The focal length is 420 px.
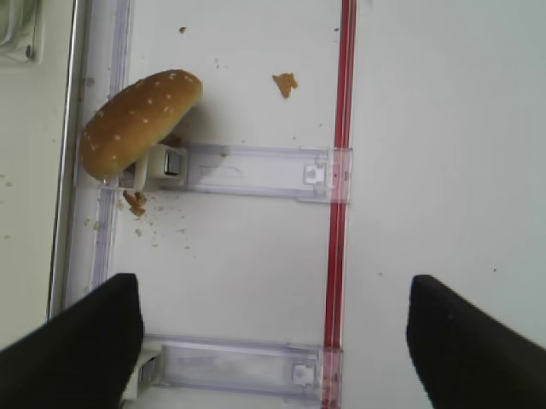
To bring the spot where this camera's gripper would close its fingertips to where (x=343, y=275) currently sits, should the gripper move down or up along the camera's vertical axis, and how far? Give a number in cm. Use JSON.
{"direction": "down", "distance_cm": 2.4}

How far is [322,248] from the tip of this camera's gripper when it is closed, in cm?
16.9

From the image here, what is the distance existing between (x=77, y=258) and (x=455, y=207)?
26.4cm

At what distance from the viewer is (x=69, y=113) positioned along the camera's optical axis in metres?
0.30

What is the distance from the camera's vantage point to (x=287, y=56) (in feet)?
0.97

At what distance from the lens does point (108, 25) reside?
1.012 ft

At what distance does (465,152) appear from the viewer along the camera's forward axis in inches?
11.12

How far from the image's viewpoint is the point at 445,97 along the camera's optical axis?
0.939ft

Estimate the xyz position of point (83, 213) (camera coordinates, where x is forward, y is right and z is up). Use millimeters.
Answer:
(300, -137, -16)

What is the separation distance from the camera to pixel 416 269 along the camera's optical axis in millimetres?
280

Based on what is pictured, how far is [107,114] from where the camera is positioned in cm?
23.8

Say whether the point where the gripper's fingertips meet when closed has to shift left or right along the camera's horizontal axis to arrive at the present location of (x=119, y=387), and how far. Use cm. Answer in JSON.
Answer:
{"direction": "left", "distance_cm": 3.9}

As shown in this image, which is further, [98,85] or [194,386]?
[98,85]

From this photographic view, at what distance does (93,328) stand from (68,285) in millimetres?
235

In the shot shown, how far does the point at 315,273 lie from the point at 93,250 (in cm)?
15.8

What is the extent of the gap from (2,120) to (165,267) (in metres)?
0.16

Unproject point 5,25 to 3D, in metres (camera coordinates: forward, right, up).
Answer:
(0.292, -0.188, 0.116)

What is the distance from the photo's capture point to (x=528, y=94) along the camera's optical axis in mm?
282

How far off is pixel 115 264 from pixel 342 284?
0.16 m

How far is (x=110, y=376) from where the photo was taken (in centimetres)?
10.0

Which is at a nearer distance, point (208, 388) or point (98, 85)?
point (208, 388)

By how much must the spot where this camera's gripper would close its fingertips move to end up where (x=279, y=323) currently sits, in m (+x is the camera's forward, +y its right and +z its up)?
(0.164, 0.003, -0.057)

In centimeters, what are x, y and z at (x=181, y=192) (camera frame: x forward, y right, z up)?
(29.6, -6.7, 0.0)
